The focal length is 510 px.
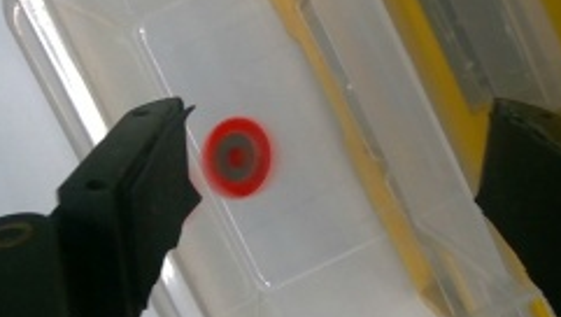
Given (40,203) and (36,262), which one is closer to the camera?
(36,262)

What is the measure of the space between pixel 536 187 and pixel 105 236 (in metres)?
0.07

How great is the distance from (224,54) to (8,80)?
164mm

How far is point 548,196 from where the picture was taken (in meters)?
0.09

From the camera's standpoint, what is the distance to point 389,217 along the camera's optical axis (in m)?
0.41

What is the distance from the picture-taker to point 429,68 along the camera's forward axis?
20.2 centimetres

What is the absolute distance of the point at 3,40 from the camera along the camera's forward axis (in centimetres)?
37.9

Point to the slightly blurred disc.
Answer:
(236, 157)

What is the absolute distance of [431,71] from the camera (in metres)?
0.20

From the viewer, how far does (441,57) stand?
198 mm

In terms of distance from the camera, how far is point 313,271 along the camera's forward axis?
421 mm

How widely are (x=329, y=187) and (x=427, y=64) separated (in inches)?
8.76

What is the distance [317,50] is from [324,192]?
11.6cm

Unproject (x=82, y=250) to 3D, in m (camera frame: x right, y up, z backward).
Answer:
(-0.028, -0.013, -0.075)

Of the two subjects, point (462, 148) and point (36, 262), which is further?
point (462, 148)

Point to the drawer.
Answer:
(152,15)

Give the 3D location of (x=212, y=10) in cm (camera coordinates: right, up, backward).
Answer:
(-5.3, 11.6, -39.2)

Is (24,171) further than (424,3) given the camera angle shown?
Yes

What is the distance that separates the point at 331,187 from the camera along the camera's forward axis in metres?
0.41
